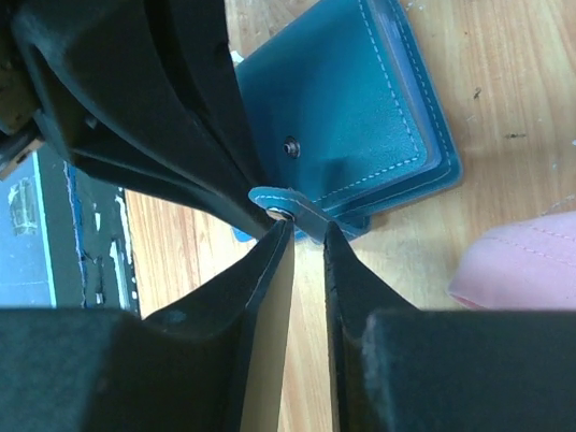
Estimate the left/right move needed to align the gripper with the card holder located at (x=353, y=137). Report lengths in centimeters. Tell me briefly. Estimate: 1.5 centimetres to the right.
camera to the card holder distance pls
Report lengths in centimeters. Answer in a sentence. I'd say 15.6 centimetres.
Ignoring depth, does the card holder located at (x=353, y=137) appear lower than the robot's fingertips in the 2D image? No.
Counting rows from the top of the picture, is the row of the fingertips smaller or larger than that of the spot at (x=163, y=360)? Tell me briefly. The row number is smaller for the fingertips.
